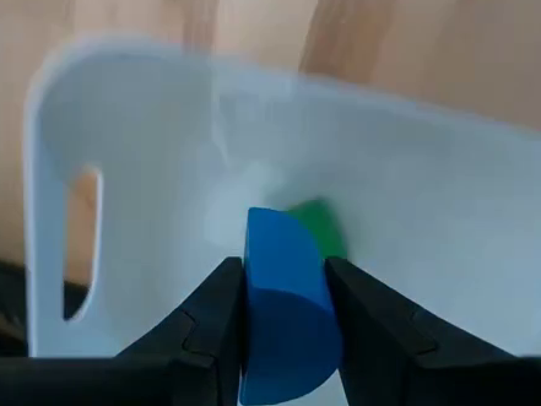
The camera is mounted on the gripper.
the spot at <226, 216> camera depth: 0.18 m
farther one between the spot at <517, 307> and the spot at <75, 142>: the spot at <517, 307>
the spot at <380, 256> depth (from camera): 0.18 m
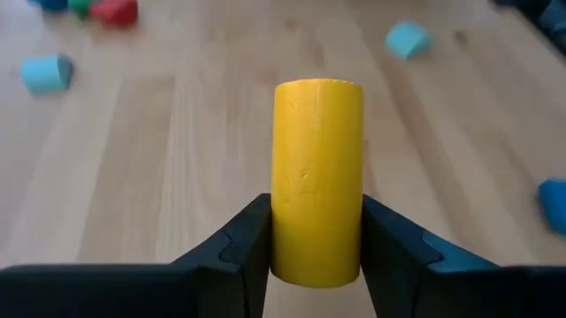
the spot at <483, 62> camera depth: 0.28 m
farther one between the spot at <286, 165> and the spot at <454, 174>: the spot at <454, 174>
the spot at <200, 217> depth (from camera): 0.19 m
